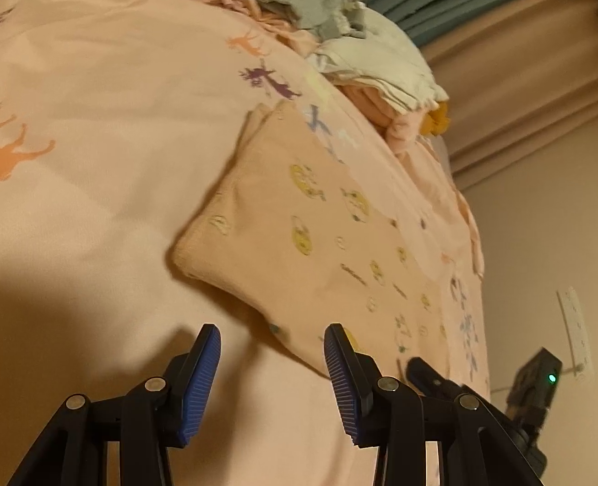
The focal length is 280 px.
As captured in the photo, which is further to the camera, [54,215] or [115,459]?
[54,215]

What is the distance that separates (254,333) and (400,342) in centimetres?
17.5

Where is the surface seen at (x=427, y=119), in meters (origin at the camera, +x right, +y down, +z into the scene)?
(0.436, -0.417, 0.816)

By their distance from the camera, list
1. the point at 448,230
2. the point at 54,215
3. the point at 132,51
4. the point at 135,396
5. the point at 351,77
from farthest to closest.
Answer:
the point at 448,230 > the point at 351,77 > the point at 132,51 > the point at 54,215 > the point at 135,396

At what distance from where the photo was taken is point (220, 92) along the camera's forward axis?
9.29 inches

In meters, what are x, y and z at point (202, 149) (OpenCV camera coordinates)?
(-0.067, -0.068, 0.185)

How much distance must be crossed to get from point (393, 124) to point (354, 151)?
0.538 ft

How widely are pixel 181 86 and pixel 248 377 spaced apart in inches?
8.90

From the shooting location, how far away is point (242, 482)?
10.2 cm

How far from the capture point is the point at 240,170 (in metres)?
0.18

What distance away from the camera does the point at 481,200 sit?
4.869 ft

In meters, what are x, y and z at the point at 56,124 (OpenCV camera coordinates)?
(-0.134, -0.070, 0.104)

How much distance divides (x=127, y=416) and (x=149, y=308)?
0.215 ft

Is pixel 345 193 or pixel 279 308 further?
pixel 345 193

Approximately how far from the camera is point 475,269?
864mm

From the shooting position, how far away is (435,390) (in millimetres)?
205

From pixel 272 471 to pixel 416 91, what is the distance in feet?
2.14

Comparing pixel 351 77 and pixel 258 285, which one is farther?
pixel 351 77

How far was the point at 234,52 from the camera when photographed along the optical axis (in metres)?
0.30

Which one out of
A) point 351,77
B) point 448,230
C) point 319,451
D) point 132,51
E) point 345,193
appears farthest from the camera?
point 448,230

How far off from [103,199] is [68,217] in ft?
0.07

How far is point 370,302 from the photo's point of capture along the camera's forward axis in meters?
0.24

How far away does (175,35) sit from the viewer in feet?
0.73
